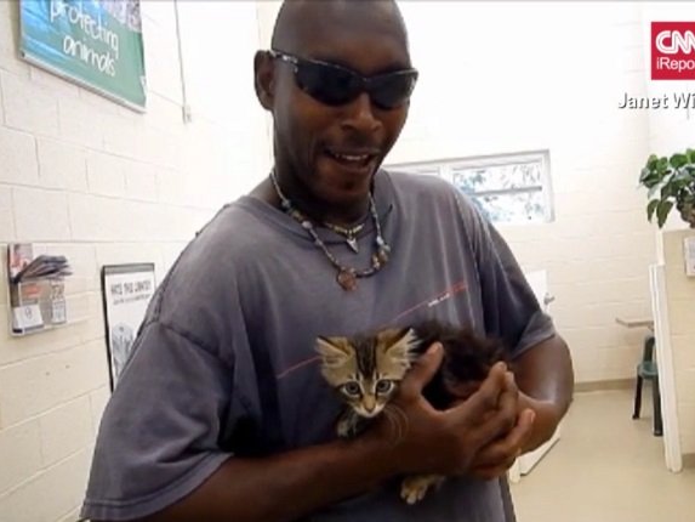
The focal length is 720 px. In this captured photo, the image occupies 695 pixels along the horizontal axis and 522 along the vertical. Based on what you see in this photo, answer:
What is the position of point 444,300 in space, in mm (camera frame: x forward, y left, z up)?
(1001, -136, -55)

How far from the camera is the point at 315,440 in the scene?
896mm

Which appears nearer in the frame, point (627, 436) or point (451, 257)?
point (451, 257)

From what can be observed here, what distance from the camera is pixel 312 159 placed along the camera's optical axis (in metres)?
0.92

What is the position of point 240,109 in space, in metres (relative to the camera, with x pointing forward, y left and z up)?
(5.65, 0.83, 1.18)

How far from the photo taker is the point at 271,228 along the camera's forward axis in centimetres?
92

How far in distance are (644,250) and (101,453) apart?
6.63m

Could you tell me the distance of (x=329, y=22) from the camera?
89cm

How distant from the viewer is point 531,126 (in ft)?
22.3

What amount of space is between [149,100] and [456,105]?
373 centimetres

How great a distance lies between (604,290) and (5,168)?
220 inches

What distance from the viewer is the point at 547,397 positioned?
1044 millimetres

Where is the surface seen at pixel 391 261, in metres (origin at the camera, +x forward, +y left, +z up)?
(0.98, -0.06, 0.00)

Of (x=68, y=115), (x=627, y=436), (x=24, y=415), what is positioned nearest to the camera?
(x=24, y=415)

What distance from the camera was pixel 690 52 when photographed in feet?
17.6

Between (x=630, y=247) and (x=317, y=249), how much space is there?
251 inches

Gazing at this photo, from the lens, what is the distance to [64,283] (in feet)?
9.36

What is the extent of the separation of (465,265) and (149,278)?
2.86 metres

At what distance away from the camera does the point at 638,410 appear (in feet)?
18.5

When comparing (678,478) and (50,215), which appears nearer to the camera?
(50,215)

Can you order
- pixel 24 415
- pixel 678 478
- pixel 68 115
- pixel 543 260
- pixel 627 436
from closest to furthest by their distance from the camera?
1. pixel 24 415
2. pixel 68 115
3. pixel 678 478
4. pixel 627 436
5. pixel 543 260

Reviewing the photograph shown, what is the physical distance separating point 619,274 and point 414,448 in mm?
6401

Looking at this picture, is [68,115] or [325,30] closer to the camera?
[325,30]
